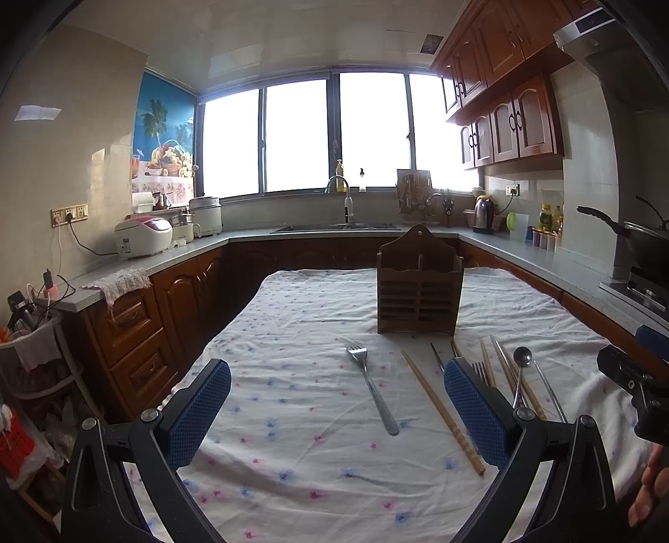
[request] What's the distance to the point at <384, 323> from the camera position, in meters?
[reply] 0.444 meters.
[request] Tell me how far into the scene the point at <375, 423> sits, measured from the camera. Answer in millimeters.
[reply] 251 millimeters.
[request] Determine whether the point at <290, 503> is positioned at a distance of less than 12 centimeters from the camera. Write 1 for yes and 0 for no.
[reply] 0
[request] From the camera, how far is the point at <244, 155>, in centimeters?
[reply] 202.6 centimeters.
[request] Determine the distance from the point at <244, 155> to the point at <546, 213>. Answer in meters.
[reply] 2.389 meters.
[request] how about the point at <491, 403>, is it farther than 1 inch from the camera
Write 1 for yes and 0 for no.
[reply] 1
